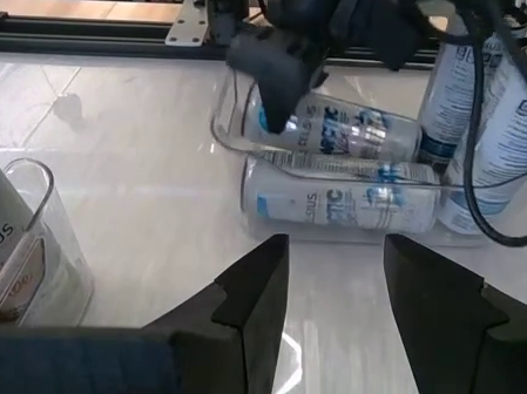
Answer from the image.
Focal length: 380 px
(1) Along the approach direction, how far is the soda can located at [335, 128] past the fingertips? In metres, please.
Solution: 0.213
